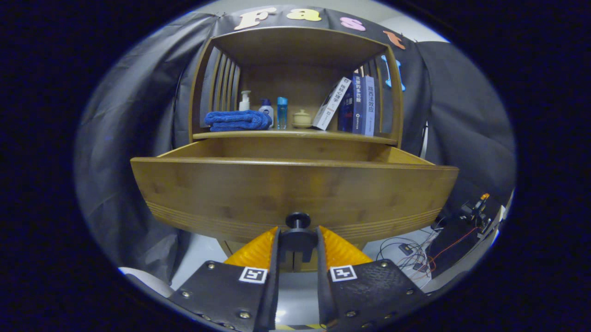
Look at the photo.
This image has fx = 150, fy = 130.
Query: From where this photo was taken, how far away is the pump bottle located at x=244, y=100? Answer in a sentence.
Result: It's roughly 51.0 cm from the lens.
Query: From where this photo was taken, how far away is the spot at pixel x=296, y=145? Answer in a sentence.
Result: It's roughly 40.8 cm from the lens.
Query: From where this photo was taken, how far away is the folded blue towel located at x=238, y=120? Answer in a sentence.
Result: It's roughly 33.0 cm from the lens.
